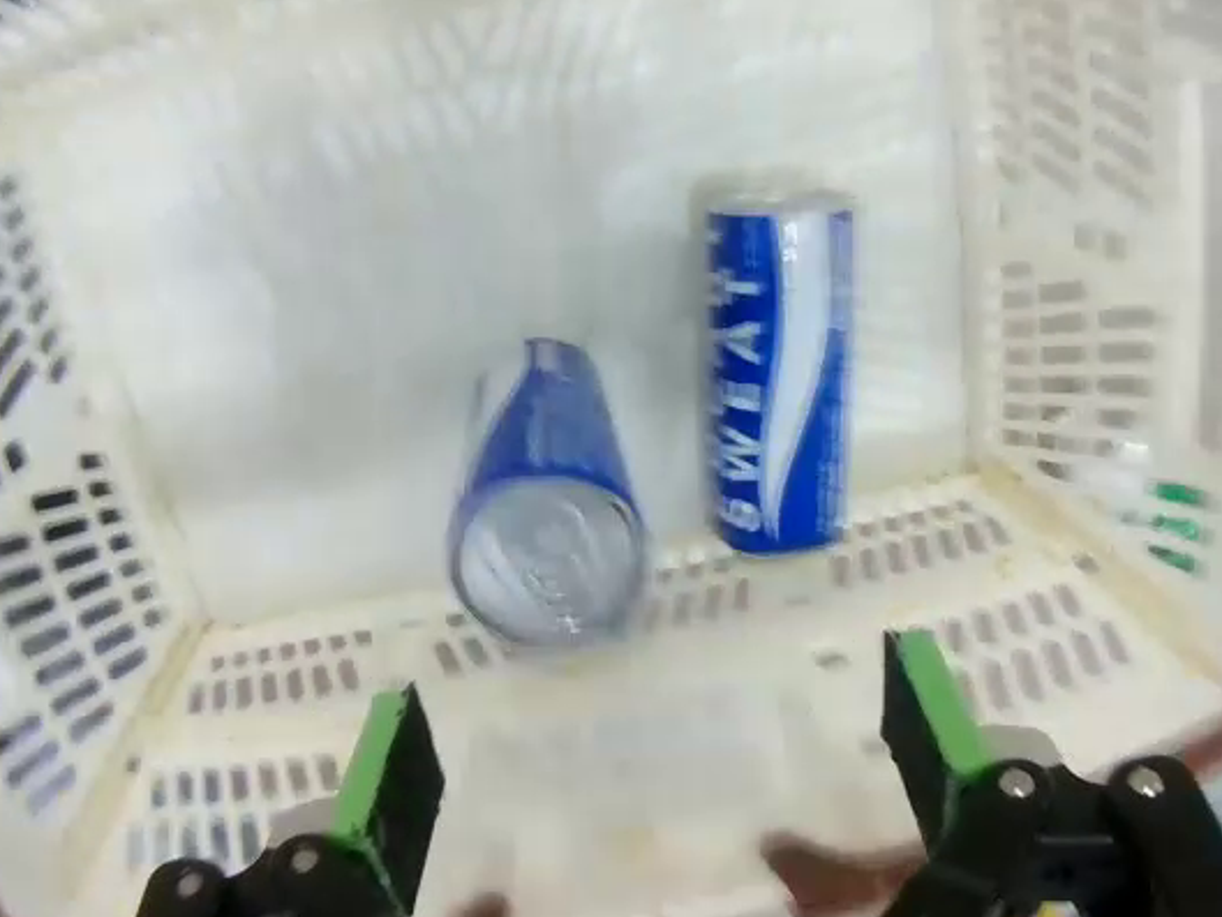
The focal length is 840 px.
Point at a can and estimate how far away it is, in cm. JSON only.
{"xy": [777, 236], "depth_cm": 27.8}
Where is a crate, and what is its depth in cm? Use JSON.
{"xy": [264, 144], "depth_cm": 27.4}
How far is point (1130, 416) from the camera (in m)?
0.246
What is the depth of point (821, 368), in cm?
29.6
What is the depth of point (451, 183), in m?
0.293
